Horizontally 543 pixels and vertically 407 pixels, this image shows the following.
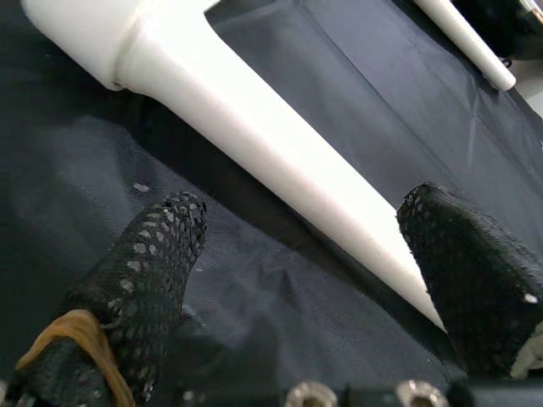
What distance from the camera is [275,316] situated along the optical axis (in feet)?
0.630

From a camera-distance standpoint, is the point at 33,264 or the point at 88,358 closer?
the point at 88,358

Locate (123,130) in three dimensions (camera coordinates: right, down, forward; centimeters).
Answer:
(-7.8, -3.7, 18.0)

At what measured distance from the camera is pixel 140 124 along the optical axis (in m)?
0.187

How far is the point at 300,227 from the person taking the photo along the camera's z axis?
0.224 m

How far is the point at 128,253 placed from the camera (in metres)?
0.067

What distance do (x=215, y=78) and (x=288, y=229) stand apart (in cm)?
10.3

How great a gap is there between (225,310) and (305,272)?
0.059 m

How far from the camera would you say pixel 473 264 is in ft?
0.221

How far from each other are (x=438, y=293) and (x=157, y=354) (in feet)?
0.208

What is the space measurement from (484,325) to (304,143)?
129 millimetres

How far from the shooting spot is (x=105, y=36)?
0.138 m

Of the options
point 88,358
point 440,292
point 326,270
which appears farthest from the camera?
point 326,270

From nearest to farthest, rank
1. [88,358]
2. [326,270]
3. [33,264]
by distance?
[88,358], [33,264], [326,270]

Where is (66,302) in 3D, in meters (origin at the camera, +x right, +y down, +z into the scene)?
(-0.036, 0.018, 0.060)

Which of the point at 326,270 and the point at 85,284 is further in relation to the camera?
the point at 326,270

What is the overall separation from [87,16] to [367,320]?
0.223 metres

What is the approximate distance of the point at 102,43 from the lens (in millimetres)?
139

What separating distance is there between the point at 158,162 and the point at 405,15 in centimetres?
46.6

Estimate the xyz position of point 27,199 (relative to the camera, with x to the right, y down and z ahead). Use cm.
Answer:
(-10.4, 0.0, 14.5)

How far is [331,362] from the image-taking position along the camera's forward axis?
200 millimetres

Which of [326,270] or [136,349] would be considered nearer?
[136,349]

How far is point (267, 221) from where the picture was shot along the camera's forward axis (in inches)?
8.32
